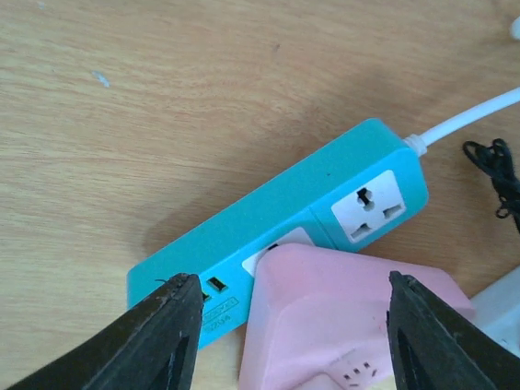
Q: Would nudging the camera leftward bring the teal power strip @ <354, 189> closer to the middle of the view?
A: no
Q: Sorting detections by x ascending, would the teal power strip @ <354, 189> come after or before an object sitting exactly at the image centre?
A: after
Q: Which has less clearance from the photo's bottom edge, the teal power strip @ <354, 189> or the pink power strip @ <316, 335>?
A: the pink power strip
